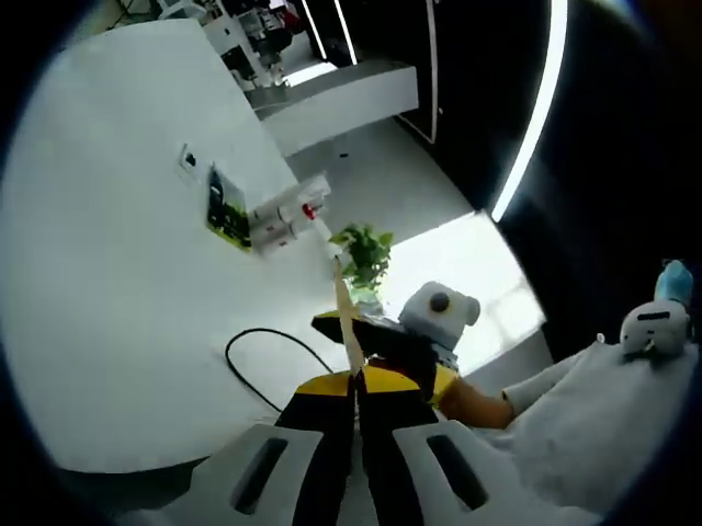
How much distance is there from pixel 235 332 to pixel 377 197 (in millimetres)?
3019

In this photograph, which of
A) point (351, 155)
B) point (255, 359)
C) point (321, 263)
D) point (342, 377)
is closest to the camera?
point (342, 377)

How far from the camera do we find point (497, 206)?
223.7 centimetres

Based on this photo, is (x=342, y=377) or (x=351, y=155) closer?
(x=342, y=377)

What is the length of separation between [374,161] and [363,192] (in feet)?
1.99

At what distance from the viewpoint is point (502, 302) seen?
2.33 meters

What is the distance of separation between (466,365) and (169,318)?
2678 millimetres

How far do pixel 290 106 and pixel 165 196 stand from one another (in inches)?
106.36

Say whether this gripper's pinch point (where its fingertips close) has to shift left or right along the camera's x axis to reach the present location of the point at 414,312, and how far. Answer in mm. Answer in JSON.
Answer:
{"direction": "right", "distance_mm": 68}

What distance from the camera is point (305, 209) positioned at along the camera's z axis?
454 millimetres

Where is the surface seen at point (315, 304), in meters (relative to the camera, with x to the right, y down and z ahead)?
(-0.120, 0.124, 0.687)

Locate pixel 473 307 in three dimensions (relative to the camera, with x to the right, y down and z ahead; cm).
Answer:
(13.4, 5.0, 23.7)

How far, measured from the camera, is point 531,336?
2088 millimetres

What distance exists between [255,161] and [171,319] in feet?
1.99

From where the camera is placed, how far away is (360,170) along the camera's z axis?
10.792 ft

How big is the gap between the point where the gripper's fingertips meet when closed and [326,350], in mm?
516

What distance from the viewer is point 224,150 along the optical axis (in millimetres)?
424

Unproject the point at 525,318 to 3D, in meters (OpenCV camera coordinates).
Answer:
(2.050, 0.666, 2.186)

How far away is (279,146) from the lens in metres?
2.63

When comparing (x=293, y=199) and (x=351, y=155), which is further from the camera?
(x=351, y=155)

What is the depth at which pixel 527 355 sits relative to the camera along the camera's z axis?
6.650 feet

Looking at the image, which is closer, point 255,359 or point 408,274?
point 255,359

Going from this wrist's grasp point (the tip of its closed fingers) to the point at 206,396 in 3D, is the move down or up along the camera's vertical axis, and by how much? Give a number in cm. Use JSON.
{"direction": "down", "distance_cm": 8.2}

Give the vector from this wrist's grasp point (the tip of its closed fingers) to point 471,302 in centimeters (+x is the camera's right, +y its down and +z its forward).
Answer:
(13.3, -0.5, 11.2)

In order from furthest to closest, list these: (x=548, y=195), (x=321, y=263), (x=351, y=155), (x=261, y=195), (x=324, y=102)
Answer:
(x=351, y=155) → (x=324, y=102) → (x=548, y=195) → (x=321, y=263) → (x=261, y=195)

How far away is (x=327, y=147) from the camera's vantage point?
359.3cm

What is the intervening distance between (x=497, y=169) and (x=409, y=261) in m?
1.73
